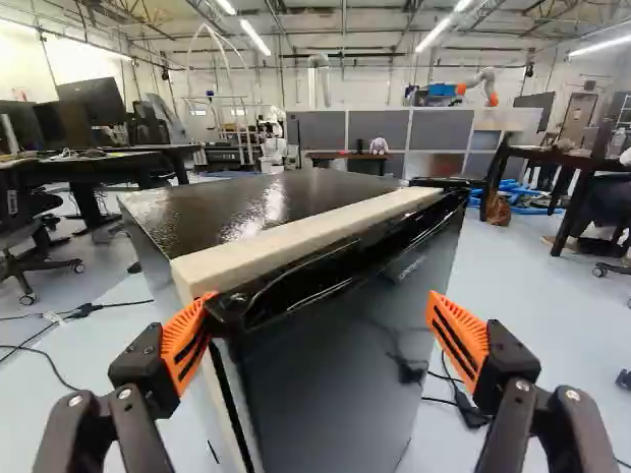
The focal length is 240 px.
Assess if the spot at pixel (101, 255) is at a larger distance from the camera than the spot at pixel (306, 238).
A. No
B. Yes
B. Yes
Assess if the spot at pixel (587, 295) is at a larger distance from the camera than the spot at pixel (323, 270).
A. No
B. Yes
B. Yes
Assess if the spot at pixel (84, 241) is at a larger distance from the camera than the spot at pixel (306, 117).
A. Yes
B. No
B. No
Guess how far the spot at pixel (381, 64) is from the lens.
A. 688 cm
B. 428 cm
A. 688 cm
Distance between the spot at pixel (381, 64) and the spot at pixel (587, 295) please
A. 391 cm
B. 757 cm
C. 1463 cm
B. 757 cm
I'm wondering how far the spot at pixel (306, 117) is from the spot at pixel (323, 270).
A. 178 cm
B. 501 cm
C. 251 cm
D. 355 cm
D. 355 cm
